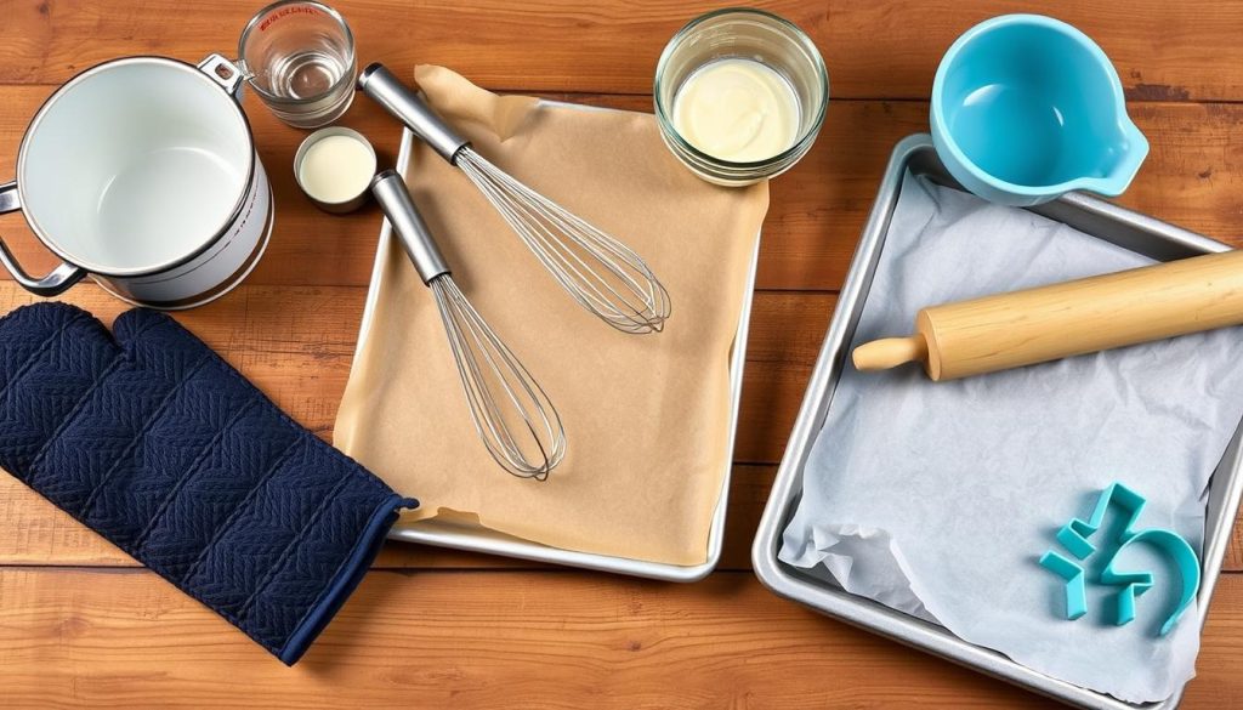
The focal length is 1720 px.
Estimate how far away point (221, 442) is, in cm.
116.2
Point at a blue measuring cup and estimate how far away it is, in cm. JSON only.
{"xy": [1033, 112], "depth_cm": 120.7}
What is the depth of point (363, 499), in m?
1.145
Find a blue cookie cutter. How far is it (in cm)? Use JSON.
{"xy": [1112, 574], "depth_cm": 111.8}
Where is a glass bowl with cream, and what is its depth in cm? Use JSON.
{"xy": [739, 95], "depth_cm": 120.2}
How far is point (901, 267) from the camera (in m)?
1.180
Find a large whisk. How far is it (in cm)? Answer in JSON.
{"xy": [539, 220], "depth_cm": 120.2}
